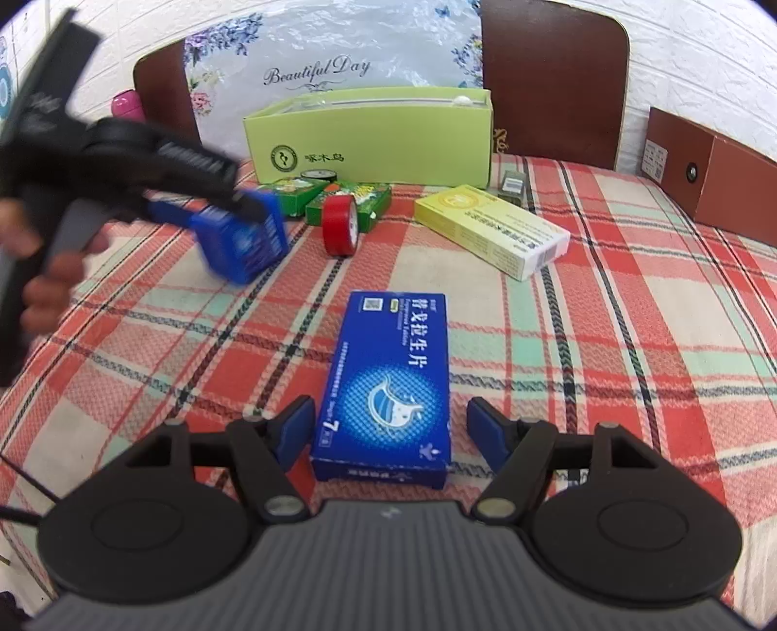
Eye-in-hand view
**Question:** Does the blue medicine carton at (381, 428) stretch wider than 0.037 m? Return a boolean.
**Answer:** true

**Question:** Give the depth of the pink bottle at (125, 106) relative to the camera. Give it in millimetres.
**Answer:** About 438 mm.

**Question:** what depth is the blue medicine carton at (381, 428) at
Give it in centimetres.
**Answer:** The depth is 14.3 cm.

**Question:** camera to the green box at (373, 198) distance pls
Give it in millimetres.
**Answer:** It's 306 mm away.

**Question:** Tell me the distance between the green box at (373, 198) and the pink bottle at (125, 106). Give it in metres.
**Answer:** It's about 0.559 m.

